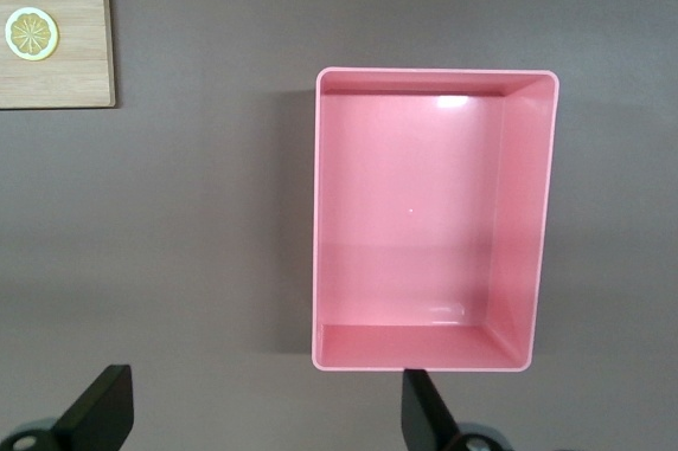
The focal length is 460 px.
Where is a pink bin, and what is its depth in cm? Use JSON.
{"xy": [419, 220], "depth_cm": 57.7}
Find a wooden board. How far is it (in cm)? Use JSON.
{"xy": [38, 85], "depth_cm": 54.1}
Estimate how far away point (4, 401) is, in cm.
61.5
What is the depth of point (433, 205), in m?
0.574
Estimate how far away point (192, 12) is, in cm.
53.8
